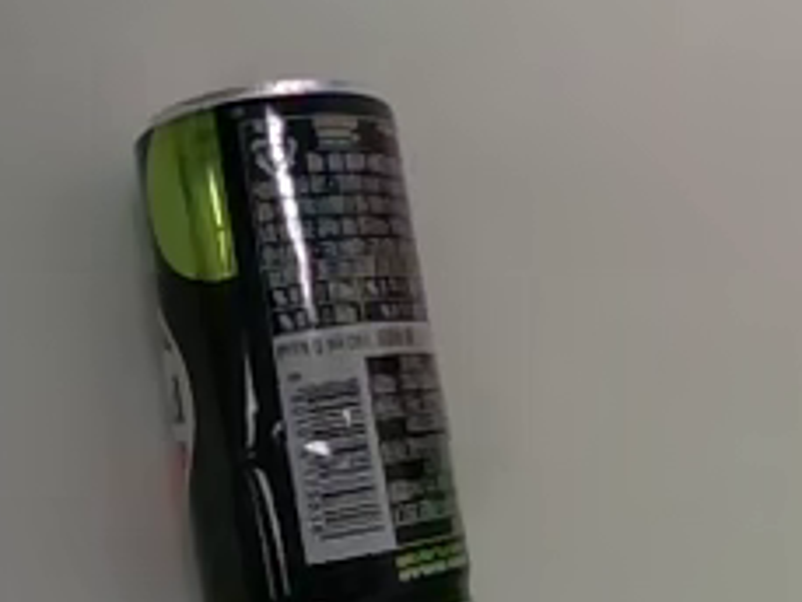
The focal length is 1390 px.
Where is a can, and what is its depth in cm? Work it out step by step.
Position in the image: (306, 400)
Opposite edges: (169, 384), (431, 339)
Apparent span = √((431 − 169)² + (384 − 339)²) = 266 px
Physical span ≈ 5.0 cm
Depth = focal length × physical span / apparent span = 1390 × 5.0 / 266 = 26.1 cm
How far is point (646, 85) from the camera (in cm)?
36.2
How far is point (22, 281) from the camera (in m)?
0.277
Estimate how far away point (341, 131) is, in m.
0.262
